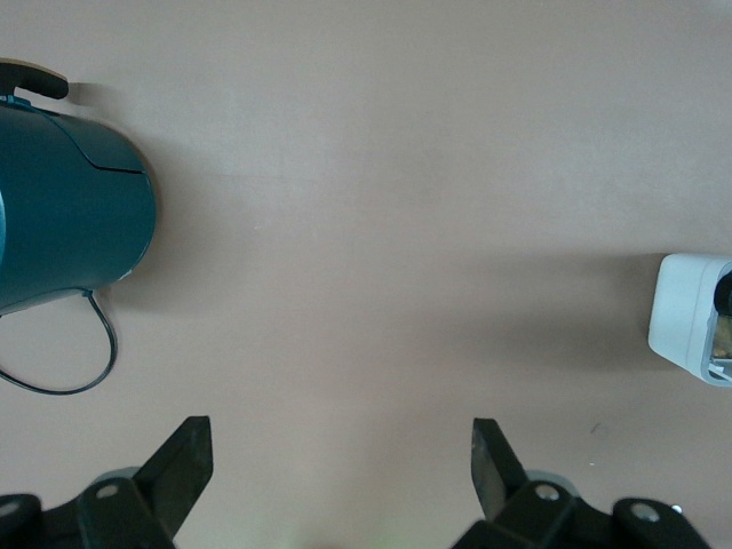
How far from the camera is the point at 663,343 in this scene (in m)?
0.58

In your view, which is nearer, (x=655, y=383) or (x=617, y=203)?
(x=617, y=203)

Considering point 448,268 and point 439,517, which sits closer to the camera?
point 448,268

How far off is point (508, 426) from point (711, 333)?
28.5 centimetres

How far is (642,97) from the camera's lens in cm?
57.4

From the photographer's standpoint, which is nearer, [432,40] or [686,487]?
[432,40]

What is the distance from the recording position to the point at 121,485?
0.351ft

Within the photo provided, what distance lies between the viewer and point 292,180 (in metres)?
0.60

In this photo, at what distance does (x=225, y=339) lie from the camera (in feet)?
2.10

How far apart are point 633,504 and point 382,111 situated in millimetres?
558

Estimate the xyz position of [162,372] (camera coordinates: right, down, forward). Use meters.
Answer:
(-0.304, 0.137, 0.649)

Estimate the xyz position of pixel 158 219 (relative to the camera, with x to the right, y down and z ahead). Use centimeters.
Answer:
(-29.4, -8.4, 61.3)

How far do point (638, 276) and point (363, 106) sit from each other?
1.456ft

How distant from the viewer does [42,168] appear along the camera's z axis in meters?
0.42

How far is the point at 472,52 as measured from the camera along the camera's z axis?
57.0 cm

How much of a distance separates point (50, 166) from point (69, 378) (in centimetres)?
36.3

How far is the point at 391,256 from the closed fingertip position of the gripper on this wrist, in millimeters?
462

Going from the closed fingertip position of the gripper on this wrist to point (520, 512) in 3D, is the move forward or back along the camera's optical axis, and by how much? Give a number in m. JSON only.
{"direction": "back", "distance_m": 0.066}

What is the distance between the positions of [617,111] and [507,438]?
0.48 metres

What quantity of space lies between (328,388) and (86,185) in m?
0.40

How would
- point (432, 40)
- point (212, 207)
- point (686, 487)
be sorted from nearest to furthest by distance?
point (432, 40)
point (212, 207)
point (686, 487)

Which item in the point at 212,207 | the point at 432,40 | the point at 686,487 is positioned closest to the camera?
the point at 432,40

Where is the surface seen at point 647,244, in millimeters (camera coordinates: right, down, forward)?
(382, -48, 604)

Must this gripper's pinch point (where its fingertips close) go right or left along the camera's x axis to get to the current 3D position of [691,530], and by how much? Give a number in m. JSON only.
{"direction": "right", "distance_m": 0.077}

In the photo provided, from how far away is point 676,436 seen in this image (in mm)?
649

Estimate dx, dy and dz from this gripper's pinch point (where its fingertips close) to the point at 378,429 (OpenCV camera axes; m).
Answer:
(0.023, 0.160, 0.493)

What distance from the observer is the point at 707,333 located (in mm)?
503
